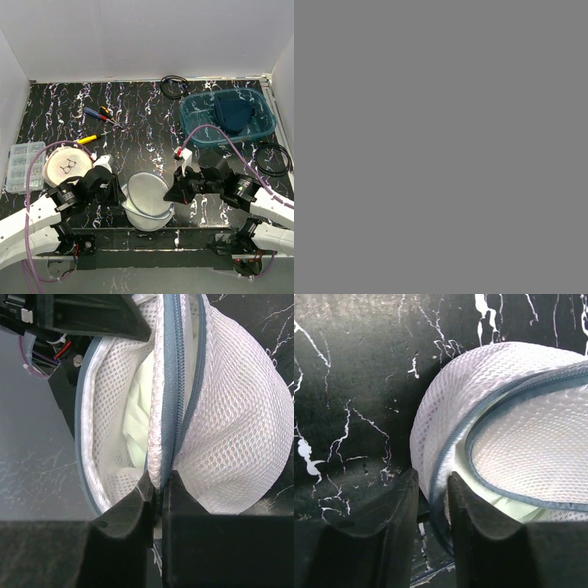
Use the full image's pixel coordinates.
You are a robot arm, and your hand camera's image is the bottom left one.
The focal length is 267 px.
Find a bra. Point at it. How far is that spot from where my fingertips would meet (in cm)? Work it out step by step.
Where the fingertips would meet: at (161, 475), depth ≈ 14.9 cm
Bra: at (136, 413), depth ≈ 18.8 cm
Forward = object depth - fingertip depth = 18.8 - 14.9 = 3.9 cm
Right of the fingertips ≈ -2.0 cm
Down from the fingertips ≈ -3.9 cm
Distance = √(forward² + right² + down²) = √(3.9² + (-2.0)² + (-3.9)²) = 5.9 cm
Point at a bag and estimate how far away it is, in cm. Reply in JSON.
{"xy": [234, 422], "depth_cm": 14.7}
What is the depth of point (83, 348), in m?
0.393
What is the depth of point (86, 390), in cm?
18.3
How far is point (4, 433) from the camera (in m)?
0.496
